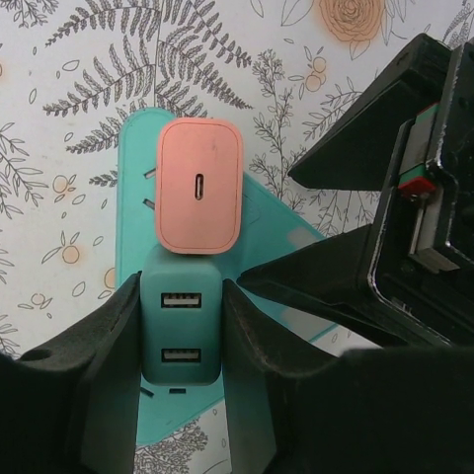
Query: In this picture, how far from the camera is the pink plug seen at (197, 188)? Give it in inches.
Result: Roughly 4.8 in from the viewpoint.
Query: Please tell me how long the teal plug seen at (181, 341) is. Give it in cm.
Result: Approximately 3.9 cm.
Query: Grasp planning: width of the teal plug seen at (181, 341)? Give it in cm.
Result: 2.1 cm or so.
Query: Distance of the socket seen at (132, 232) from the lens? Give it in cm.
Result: Around 16.0 cm.
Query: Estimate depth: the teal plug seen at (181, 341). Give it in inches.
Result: I'd estimate 4.6 in.
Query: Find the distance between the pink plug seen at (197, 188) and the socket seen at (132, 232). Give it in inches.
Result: Roughly 1.9 in in a straight line.
